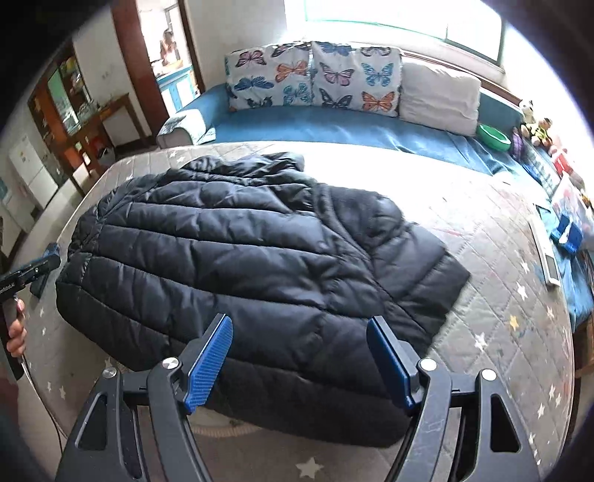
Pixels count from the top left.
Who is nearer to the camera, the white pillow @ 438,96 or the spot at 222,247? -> The spot at 222,247 is closer to the camera.
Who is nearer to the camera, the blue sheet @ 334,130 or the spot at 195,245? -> The spot at 195,245 is closer to the camera.
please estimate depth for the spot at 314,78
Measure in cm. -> Depth: 113.9 centimetres.
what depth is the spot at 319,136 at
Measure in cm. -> 102.7 centimetres from the camera.
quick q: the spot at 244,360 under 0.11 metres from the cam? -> No.
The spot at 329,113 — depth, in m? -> It's about 1.203 metres away.
